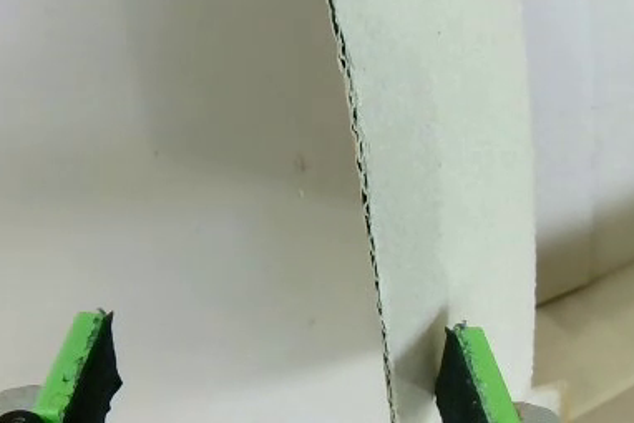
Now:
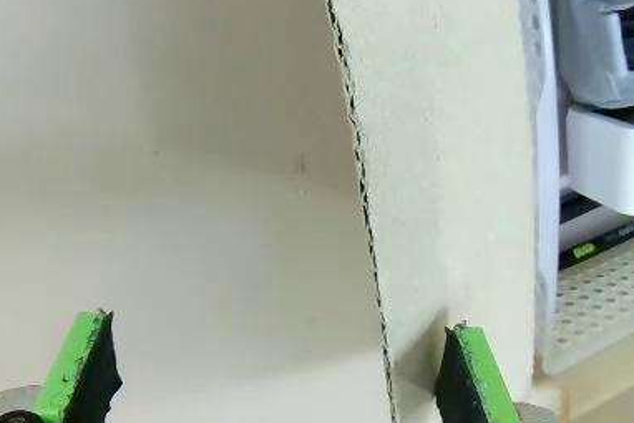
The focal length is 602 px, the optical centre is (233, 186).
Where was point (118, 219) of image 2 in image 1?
[117, 221]
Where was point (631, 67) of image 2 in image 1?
moved
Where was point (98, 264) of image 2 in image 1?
[97, 266]
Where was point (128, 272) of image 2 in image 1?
[127, 274]
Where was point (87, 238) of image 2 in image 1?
[86, 239]
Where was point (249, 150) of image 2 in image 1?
[249, 151]
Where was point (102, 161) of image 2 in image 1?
[101, 163]
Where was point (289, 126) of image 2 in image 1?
[289, 128]
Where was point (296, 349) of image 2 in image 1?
[295, 350]
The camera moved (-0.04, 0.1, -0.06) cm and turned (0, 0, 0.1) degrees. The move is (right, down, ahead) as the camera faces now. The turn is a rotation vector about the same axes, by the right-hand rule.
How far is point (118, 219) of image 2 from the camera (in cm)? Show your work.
In image 1: (117, 221)
Lens distortion: small
Without the rotation = (117, 221) rotated by (0, 0, -0.1) degrees = (117, 221)
Parallax in y = 221 - 219 = 2 px, too small to triangulate
Estimated depth ≈ 29.3 cm
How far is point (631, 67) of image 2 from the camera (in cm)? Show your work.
In image 1: it moved, so can't triangulate
Estimated depth ≈ 26.8 cm
